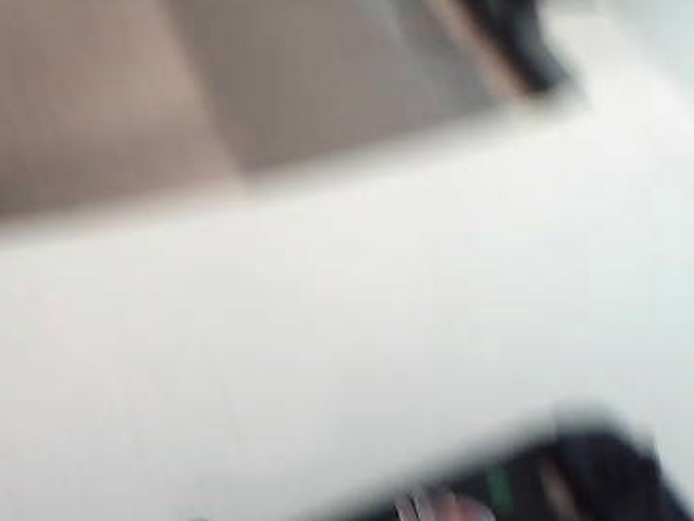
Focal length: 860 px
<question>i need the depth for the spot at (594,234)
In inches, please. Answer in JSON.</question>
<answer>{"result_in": 21.7}</answer>
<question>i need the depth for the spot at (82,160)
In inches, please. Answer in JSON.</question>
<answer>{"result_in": 49.4}</answer>
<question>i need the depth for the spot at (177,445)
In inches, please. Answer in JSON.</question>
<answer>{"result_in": 15.1}</answer>
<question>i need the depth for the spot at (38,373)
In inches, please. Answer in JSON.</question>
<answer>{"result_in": 15.0}</answer>
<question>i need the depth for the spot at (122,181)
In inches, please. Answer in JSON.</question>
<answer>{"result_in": 49.6}</answer>
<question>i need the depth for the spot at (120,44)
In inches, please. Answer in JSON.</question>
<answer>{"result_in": 55.8}</answer>
